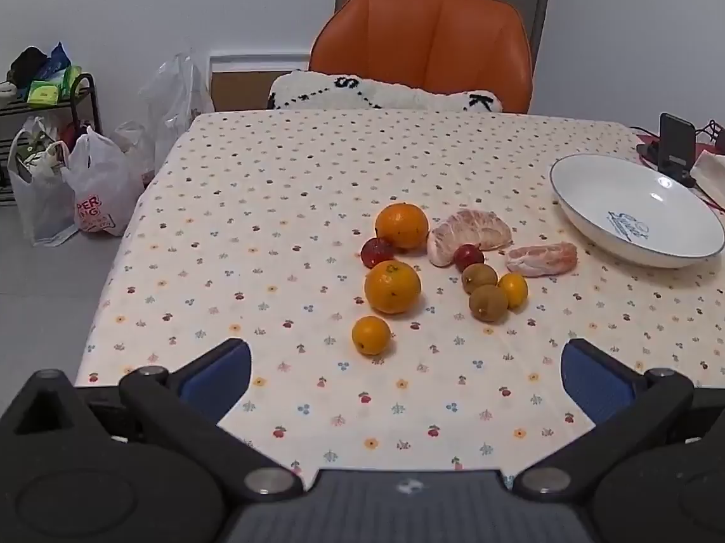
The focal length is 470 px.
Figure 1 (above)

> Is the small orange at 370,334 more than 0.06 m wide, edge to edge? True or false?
false
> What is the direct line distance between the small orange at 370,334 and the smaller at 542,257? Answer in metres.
My estimate is 0.166 m.
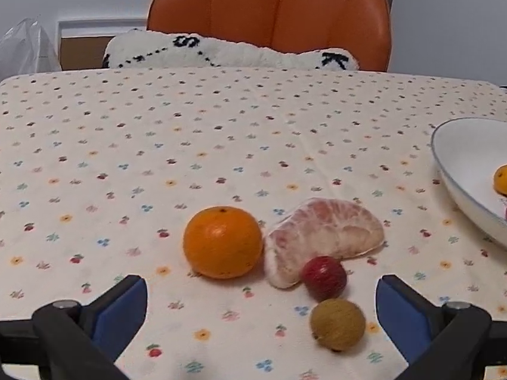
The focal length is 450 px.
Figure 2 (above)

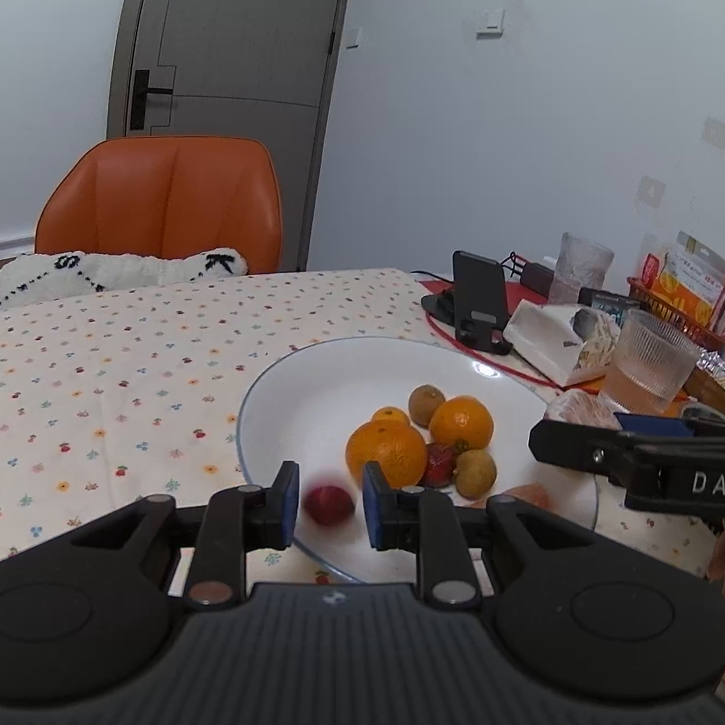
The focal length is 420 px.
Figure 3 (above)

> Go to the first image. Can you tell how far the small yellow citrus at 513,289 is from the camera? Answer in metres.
The depth is 0.348 m.
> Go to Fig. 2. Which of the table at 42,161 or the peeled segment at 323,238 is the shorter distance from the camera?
Looks like the peeled segment.
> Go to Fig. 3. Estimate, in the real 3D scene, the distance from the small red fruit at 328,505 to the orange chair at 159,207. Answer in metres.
My estimate is 0.686 m.
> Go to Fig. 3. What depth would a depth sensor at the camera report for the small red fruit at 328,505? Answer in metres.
About 0.189 m from the camera.
